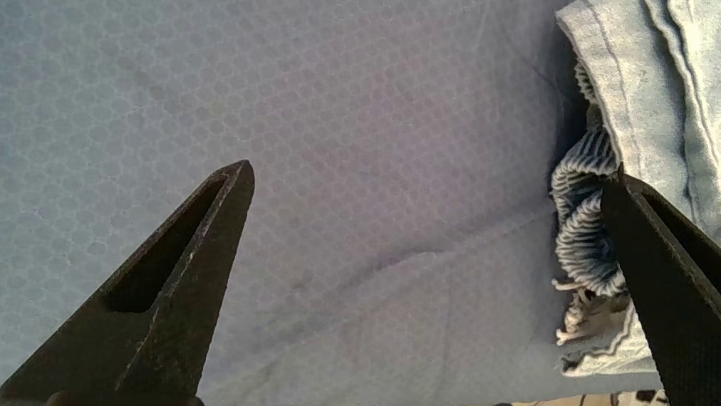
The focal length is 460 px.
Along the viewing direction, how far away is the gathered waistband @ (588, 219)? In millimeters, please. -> 259
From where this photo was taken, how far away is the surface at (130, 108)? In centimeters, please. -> 20.9
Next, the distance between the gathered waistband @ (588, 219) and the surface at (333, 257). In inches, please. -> 5.8
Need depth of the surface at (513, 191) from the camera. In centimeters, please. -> 28.1
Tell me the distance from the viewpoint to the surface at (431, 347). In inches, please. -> 11.3
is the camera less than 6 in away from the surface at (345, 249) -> no
